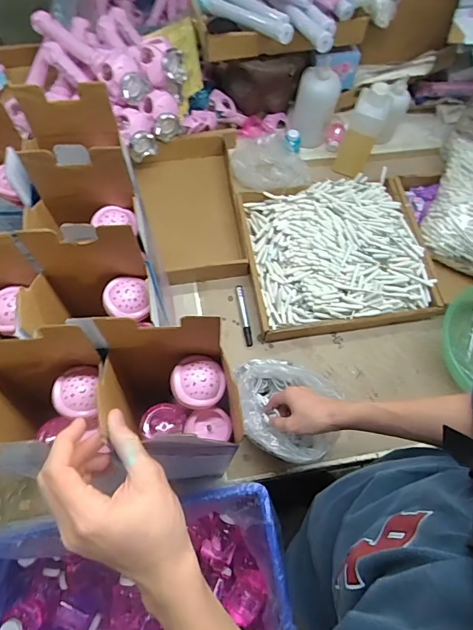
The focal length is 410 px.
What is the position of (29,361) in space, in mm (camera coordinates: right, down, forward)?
(-202, 46, 404)

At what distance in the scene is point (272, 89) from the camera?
1.003 meters

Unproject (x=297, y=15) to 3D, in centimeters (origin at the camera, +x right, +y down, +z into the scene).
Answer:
(12.7, -62.3, 86.1)

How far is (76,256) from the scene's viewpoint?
42.4cm

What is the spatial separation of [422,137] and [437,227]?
0.355m

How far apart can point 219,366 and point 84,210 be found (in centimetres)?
25.8

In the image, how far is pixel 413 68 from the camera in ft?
3.216

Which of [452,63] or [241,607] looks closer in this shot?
[241,607]

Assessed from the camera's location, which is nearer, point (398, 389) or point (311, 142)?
point (398, 389)

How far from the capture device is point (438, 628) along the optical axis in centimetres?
20.2

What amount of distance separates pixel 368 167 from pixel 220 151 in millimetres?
395

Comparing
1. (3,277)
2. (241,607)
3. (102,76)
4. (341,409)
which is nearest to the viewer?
(3,277)

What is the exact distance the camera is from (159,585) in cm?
30.0

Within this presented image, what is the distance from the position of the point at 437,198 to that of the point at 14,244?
87.3cm

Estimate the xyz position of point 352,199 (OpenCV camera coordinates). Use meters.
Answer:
(0.259, -0.257, 0.922)

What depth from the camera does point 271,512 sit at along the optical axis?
639 millimetres

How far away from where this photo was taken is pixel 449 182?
93.6 cm

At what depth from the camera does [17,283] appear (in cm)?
45.3

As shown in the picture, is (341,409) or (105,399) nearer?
(105,399)

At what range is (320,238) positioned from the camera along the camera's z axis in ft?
2.881

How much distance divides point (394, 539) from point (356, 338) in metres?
0.592

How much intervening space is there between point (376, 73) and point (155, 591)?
1120 millimetres

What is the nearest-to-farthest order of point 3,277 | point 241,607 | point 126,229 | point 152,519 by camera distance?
point 152,519 < point 126,229 < point 3,277 < point 241,607
